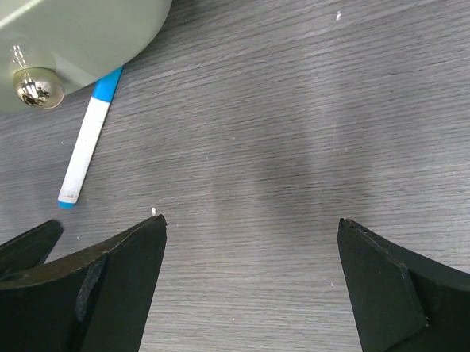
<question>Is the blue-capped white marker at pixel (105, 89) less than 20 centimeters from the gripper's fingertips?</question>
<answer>yes</answer>
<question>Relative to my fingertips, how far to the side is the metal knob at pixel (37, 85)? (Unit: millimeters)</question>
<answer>Estimate: 111 millimeters left.</answer>
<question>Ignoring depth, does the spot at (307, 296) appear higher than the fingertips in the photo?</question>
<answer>No.</answer>
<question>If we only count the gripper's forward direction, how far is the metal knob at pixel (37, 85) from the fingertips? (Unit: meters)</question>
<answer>Roughly 0.062 meters ahead of the tips.</answer>
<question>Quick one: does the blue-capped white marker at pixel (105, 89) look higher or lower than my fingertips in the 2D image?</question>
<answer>In the 2D image, the blue-capped white marker at pixel (105, 89) appears higher than the fingertips.</answer>
